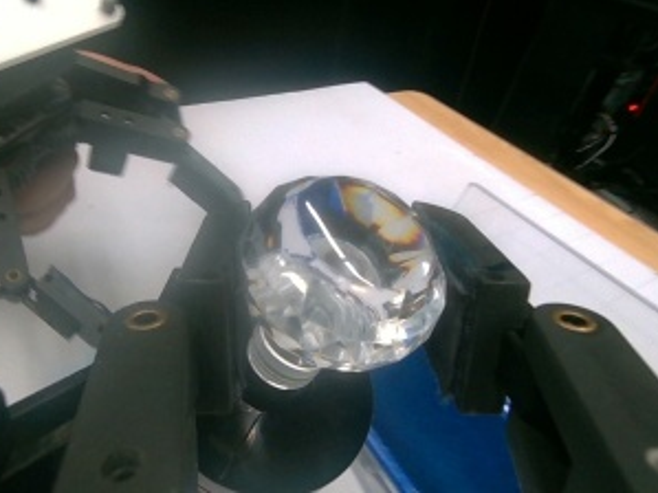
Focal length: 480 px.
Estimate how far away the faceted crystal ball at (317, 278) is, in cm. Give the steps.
Real span ≈ 3.2 cm
Edge pixels: (250, 295), (434, 251)
Apparent span = √((434 − 250)² + (295 − 251)²) = 189 px
Distance = focal length × real span / apparent span = 480 × 3.2 / 189 = 8.1 cm
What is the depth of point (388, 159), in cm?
47.9
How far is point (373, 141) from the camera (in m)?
0.504
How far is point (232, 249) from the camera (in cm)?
8.0
